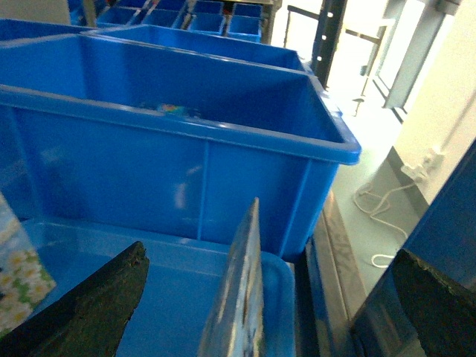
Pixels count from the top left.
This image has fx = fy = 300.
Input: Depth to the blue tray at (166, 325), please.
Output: Approx. 290 mm
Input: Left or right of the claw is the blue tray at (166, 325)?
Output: Left
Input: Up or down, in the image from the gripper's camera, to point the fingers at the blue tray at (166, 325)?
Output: Down
